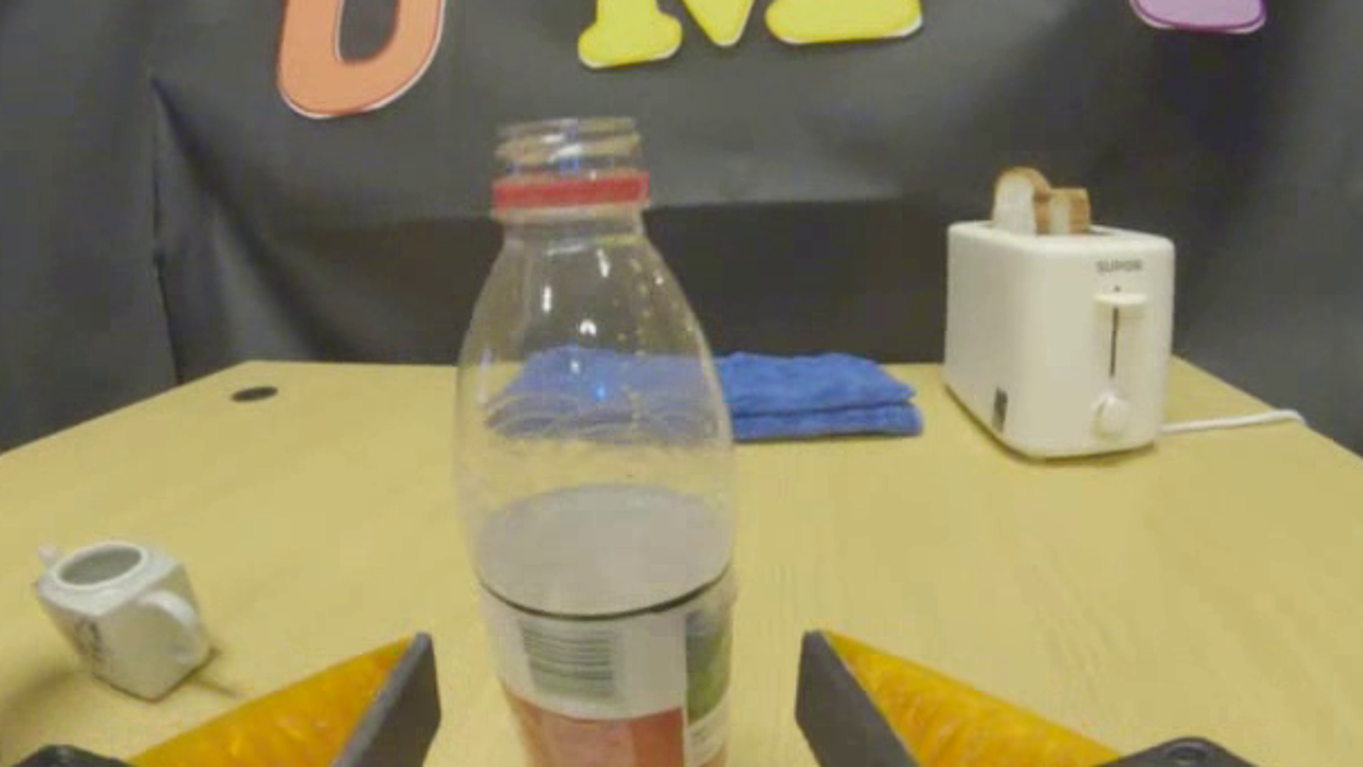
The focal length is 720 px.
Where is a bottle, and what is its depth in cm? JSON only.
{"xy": [588, 394], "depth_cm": 13.2}
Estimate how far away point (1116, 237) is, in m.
0.406
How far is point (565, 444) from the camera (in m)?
0.132
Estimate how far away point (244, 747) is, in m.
0.089
